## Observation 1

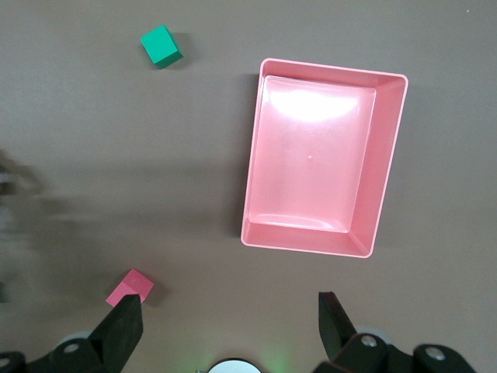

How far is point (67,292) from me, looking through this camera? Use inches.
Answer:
~27.4 inches
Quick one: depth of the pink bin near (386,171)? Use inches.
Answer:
~20.9 inches
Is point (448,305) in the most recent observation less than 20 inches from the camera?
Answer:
nope
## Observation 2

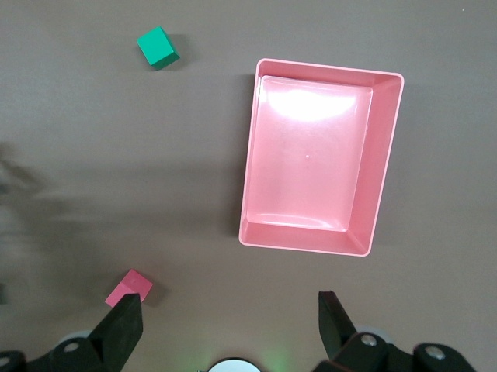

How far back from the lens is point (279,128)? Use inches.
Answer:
~23.8 inches
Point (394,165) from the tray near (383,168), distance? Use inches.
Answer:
~4.2 inches
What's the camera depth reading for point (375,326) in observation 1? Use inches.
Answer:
~27.8 inches
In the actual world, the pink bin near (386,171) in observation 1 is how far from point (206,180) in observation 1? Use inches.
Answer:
~13.7 inches
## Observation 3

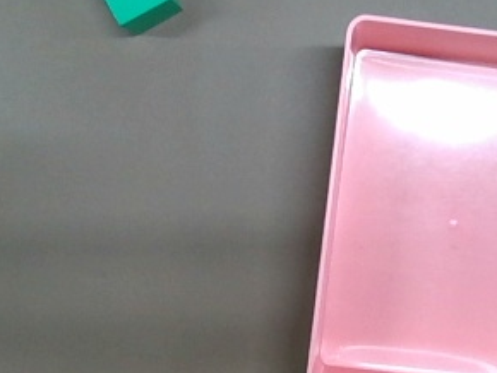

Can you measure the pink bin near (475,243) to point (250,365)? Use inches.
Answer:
~9.8 inches
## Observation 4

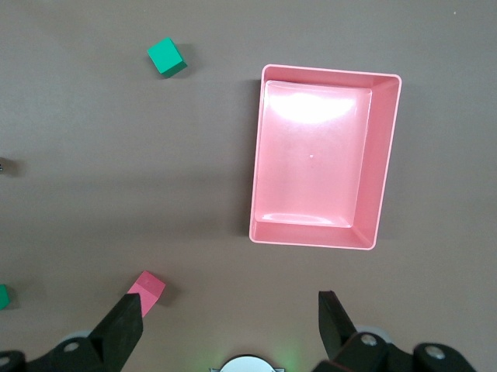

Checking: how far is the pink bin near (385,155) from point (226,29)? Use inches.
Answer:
~15.5 inches
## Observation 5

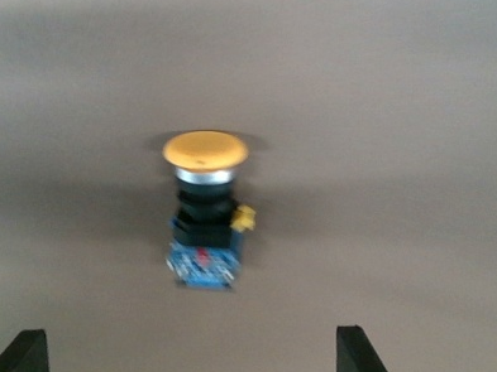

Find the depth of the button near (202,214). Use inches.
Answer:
~10.0 inches
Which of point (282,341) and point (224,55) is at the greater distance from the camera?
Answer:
point (282,341)
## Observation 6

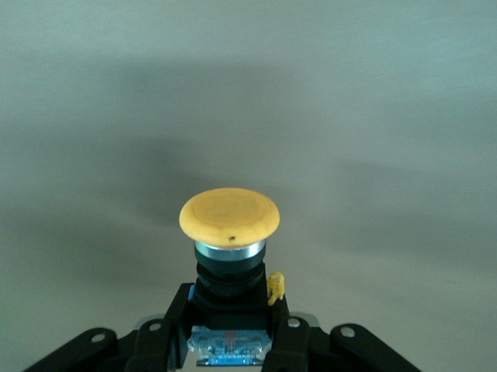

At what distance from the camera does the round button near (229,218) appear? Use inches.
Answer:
~5.0 inches
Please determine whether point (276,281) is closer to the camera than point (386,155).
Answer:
yep
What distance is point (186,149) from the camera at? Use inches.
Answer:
~10.7 inches
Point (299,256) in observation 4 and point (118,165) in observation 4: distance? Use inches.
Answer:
~17.8 inches
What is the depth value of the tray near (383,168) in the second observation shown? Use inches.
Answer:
~20.9 inches
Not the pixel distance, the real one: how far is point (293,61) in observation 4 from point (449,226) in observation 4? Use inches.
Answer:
~19.9 inches
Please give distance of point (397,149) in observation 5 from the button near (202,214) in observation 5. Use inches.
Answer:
~4.3 inches
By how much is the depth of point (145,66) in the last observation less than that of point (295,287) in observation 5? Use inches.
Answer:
2.1 inches
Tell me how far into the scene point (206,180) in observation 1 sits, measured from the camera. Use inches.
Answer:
~24.8 inches
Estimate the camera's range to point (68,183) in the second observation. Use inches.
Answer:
~25.0 inches
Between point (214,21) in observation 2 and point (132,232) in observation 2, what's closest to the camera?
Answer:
point (214,21) in observation 2
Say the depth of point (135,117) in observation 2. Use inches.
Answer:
~23.7 inches
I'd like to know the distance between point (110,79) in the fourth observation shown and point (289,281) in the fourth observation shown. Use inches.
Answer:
~23.3 inches
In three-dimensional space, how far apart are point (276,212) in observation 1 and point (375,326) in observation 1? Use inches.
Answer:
~14.6 inches
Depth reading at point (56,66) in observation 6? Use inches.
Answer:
~10.1 inches
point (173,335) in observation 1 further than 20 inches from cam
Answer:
yep
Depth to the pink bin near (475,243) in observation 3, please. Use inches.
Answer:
~24.0 inches
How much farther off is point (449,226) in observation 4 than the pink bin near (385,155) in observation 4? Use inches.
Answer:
~4.5 inches
